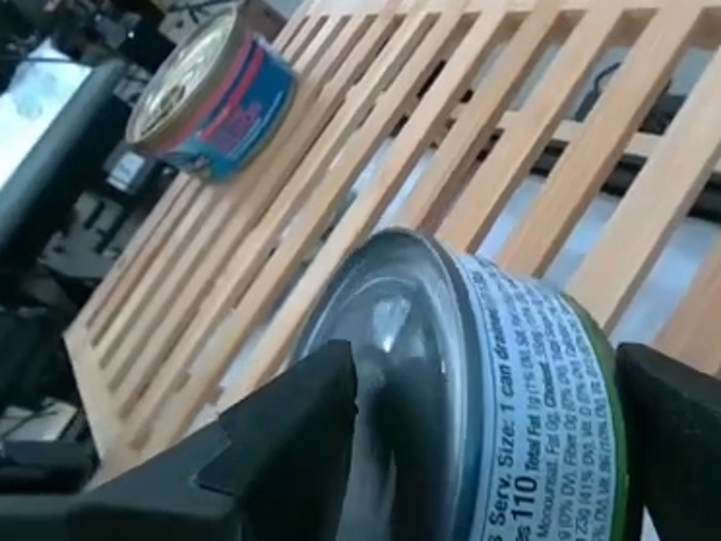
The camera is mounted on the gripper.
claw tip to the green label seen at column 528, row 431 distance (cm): 2.6
